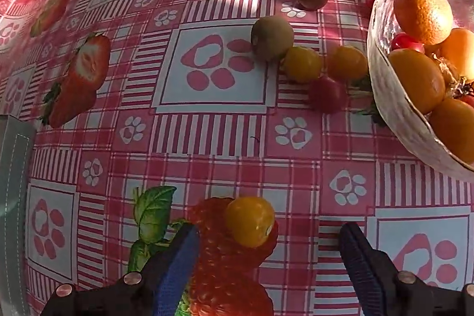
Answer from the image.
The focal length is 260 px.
1. How much is the width of the yellow tomato at (x=248, y=216), in centimetres?
2.2 centimeters
2. depth from camera for the yellow fruit at (x=423, y=13)
(Unit: centimetres)
9.4 centimeters
3. Guess how far the red tomato at (x=402, y=41) is from the lens. (Unit: centimetres)
12.4 centimeters
